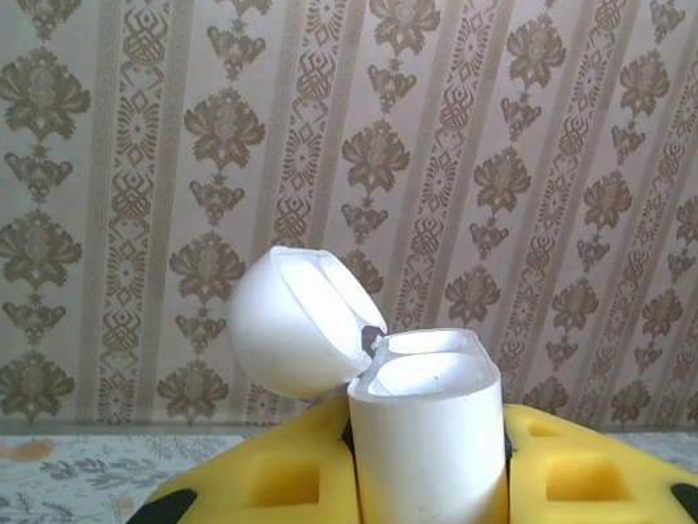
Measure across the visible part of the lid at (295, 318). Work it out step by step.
Real size ≈ 2.1 cm
Endpoints: (253, 264), (344, 381)
Size in the image = √((344 - 253)² + (381 - 264)²) = 148 px
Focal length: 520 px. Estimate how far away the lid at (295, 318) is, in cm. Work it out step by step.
Depth = focal length · real size / size in the image = 520 · 2.1 / 148 = 7.4 cm
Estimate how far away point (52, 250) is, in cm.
45.2
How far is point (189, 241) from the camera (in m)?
0.48
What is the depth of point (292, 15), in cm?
45.1
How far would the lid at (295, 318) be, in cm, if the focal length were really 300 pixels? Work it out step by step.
Depth = focal length · real size / size in the image = 300 · 2.1 / 148 = 4.3 cm
